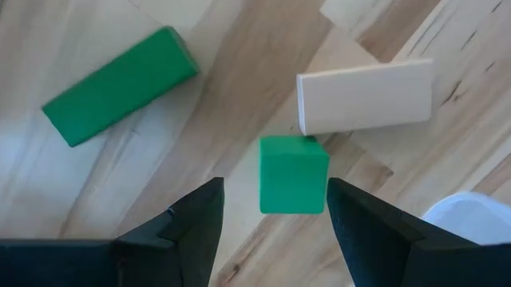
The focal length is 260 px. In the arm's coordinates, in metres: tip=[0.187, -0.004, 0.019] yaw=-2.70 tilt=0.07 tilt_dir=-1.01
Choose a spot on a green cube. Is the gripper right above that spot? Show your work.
Green cube: at (293, 173)
Where the gripper would land: (279, 184)
Offset right in the picture ≈ 0.006 m
Offset up in the picture ≈ 0.005 m
Picture right, in the arm's axes = (cos(yaw), sin(yaw)) = (cos(-2.70), sin(-2.70)) = (-0.904, -0.427)
Picture up, in the arm's axes = (-sin(yaw), cos(yaw)) = (0.427, -0.904)
Move = offset right × picture right + offset up × picture up = 0.006 × (-0.904, -0.427) + 0.005 × (0.427, -0.904) = (-0.003, -0.007) m
New position = tip + move = (0.187, -0.004) + (-0.003, -0.007) = (0.184, -0.011) m
Distance to move = √((-0.003)² + (-0.007)²) = 0.008 m
Lined up (within 0.02 m)? 0.008 < 0.02, so yes
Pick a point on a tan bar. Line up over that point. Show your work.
Tan bar: at (365, 95)
Where the gripper would land: (279, 184)
Offset right in the picture ≈ 0.042 m
Offset up in the picture ≈ 0.037 m
Picture right, in the arm's axes = (cos(yaw), sin(yaw)) = (cos(-2.70), sin(-2.70)) = (-0.904, -0.427)
Picture up, in the arm's axes = (-sin(yaw), cos(yaw)) = (0.427, -0.904)
Move = offset right × picture right + offset up × picture up = 0.042 × (-0.904, -0.427) + 0.037 × (0.427, -0.904) = (-0.022, -0.051) m
New position = tip + move = (0.187, -0.004) + (-0.022, -0.051) = (0.165, -0.055) m
Distance to move = √((-0.022)² + (-0.051)²) = 0.056 m
Lined up before the move (within 0.02 m)? 0.056 ≥ 0.02, so no
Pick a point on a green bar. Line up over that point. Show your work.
Green bar: at (120, 84)
Where the gripper would land: (279, 184)
Offset right in the picture ≈ -0.074 m
Offset up in the picture ≈ 0.043 m
Picture right, in the arm's axes = (cos(yaw), sin(yaw)) = (cos(-2.70), sin(-2.70)) = (-0.904, -0.427)
Picture up, in the arm's axes = (-sin(yaw), cos(yaw)) = (0.427, -0.904)
Move = offset right × picture right + offset up × picture up = -0.074 × (-0.904, -0.427) + 0.043 × (0.427, -0.904) = (0.085, -0.007) m
New position = tip + move = (0.187, -0.004) + (0.085, -0.007) = (0.272, -0.011) m
Distance to move = √(0.085² + (-0.007)²) = 0.085 m
Lined up before the move (within 0.02 m)? 0.085 ≥ 0.02, so no
